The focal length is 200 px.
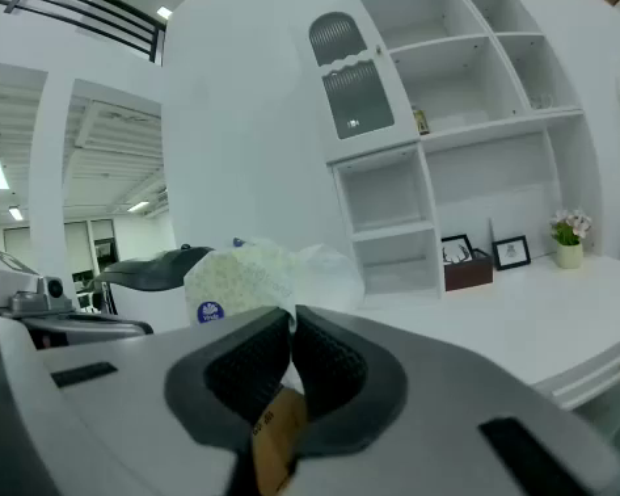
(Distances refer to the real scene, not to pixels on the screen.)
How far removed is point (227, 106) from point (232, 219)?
70.7 cm

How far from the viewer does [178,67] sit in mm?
1032

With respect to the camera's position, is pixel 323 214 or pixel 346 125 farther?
pixel 323 214

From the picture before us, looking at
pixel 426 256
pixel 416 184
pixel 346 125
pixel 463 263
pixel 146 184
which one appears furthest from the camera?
pixel 146 184

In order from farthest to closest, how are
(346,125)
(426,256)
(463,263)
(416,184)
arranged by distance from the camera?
(426,256) > (416,184) > (463,263) > (346,125)

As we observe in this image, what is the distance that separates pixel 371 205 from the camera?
80.4 cm

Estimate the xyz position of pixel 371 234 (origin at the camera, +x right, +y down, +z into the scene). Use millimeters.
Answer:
(193, -40, 611)

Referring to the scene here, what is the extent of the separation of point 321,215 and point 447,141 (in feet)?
1.930

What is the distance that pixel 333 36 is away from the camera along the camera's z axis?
45.9cm

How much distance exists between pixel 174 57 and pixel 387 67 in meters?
1.927

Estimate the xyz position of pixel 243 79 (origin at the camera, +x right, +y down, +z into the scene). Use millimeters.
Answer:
(-393, -990, 875)

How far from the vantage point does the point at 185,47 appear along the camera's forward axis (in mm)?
969

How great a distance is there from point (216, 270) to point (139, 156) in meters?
3.509

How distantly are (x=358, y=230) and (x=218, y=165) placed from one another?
35.66 inches

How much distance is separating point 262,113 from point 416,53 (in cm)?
78.1

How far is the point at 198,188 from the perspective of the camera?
1.164m

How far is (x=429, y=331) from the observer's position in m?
0.492

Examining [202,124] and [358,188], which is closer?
[358,188]

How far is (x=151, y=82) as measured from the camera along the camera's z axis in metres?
1.032

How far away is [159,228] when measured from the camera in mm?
4504

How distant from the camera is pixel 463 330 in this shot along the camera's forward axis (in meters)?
0.446

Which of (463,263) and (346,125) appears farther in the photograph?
(463,263)

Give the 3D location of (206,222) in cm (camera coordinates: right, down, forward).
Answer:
(-67.9, -15.3, 119.4)
